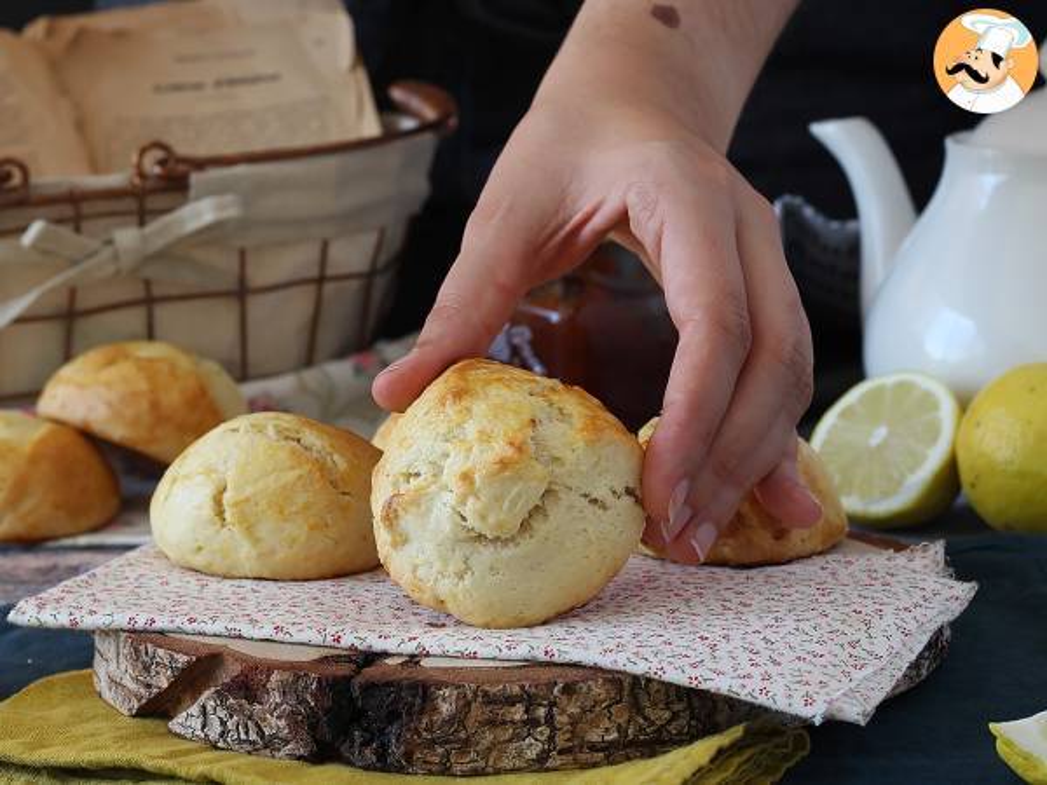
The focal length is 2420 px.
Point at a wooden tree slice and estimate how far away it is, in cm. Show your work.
Position in the image: (409, 702)
Opposite edges: (95, 681), (925, 674)
Apparent size = √((925 - 95)² + (681 - 674)²) = 830 px
Real size ≈ 20.2 cm
Depth = focal length × real size / apparent size = 2420 × 20.2 / 830 = 58.9 cm
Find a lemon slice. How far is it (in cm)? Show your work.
Position in the image: (892, 449)
Opposite edges: (889, 525), (896, 374)
Apparent size = √((896 - 889)² + (525 - 374)²) = 151 px
Real size ≈ 5.1 cm
Depth = focal length × real size / apparent size = 2420 × 5.1 / 151 = 81.7 cm
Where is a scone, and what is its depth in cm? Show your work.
Position in the image: (505, 496)
Opposite edges: (372, 503), (637, 489)
Apparent size = √((637 - 372)² + (503 - 489)²) = 265 px
Real size ≈ 6.7 cm
Depth = focal length × real size / apparent size = 2420 × 6.7 / 265 = 61.2 cm
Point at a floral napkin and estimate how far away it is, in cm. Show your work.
Position in the image: (625, 627)
Opposite edges: (18, 606), (939, 627)
Apparent size = √((939 - 18)² + (627 - 606)²) = 921 px
Real size ≈ 23.5 cm
Depth = focal length × real size / apparent size = 2420 × 23.5 / 921 = 61.7 cm
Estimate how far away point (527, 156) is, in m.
0.678
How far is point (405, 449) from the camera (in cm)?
61.9
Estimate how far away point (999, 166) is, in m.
0.838
